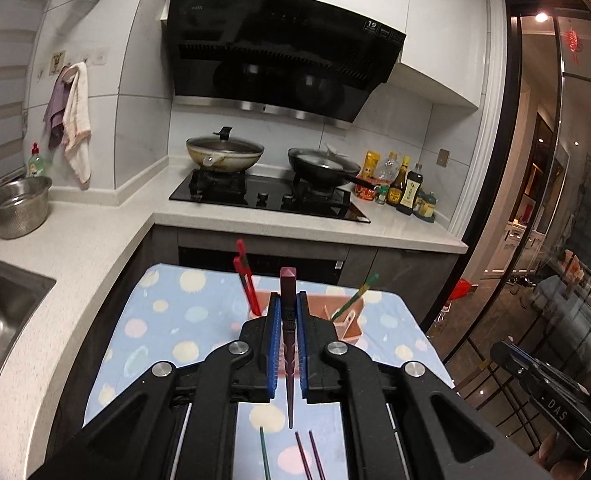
Q: distance between the surface at (466, 311) and the surface at (503, 212) (inches)? Reply in plain English.
Answer:
The straight-line distance between the surface at (466, 311) and the surface at (503, 212) is 39.2in.
Which sits further from the lens, the surface at (439, 363) or the surface at (139, 200)? Reply in plain English.
Answer:
Of the surface at (139, 200) and the surface at (439, 363), the one sitting further away is the surface at (139, 200).
How far from the camera would you say the surface at (338, 199) is (inches)? Reply in plain English.
Answer:
The camera's distance to the surface at (338, 199) comes out to 43.0in.
How long would a straight line from the surface at (139, 200) to the surface at (496, 185) be (inches)? Reply in plain English.
Answer:
Between the surface at (139, 200) and the surface at (496, 185), the distance is 60.9in.
In this image, is the surface at (371, 137) over 30in away from the camera? (yes/no)
Answer:
Yes.
Give me the depth of the surface at (503, 212). Give it in inches. Reply in plain English.
Answer:
The picture puts the surface at (503, 212) at a depth of 68.8in.
Tell me if the surface at (496, 185) is beyond 70in from the camera. (yes/no)
Answer:
No.
